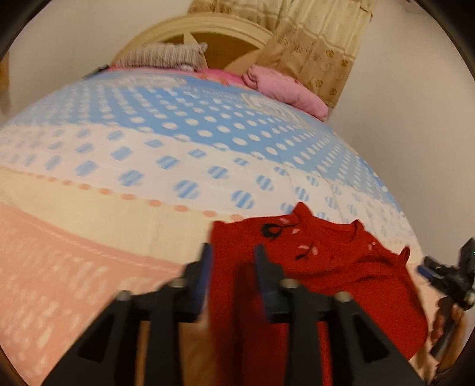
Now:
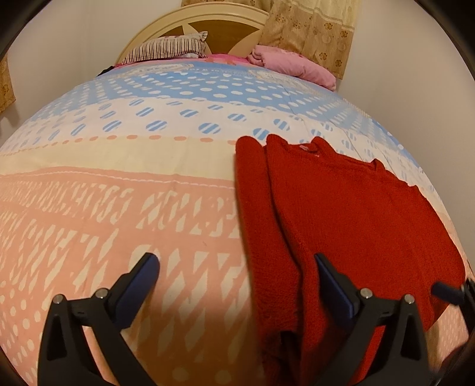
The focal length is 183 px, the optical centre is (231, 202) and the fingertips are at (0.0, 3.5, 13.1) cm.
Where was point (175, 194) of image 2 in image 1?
[147, 281]
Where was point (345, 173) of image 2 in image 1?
[322, 250]
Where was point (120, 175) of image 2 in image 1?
[93, 247]
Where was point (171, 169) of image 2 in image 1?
[143, 248]
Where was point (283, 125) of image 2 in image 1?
[266, 184]
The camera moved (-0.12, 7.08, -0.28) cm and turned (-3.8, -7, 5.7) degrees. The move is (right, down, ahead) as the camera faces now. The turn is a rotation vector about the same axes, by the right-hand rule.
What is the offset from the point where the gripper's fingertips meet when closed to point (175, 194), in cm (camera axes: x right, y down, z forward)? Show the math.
Same point in image 1: (147, 281)
Lens distortion: too large to triangulate
Depth ~ 14.7 cm
Right of the camera ~ -4.7 cm
Down from the camera ~ -0.6 cm
Offset = (right, down, depth) - fingertips = (-4.7, -0.6, 14.7) - (0.0, 3.5, 13.1) = (-4.7, -4.1, 1.6) cm
Is that point where the fingertips would close? no
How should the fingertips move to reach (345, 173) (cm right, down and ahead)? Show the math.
Same point in image 1: (322, 250)
Lens distortion: too large to triangulate
Depth ~ 19.7 cm
Right of the camera ~ 14.5 cm
Down from the camera ~ -3.7 cm
Offset = (right, down, depth) - fingertips = (14.5, -3.7, 19.7) - (0.0, 3.5, 13.1) = (14.5, -7.2, 6.6) cm
Is that point where the fingertips would close? no
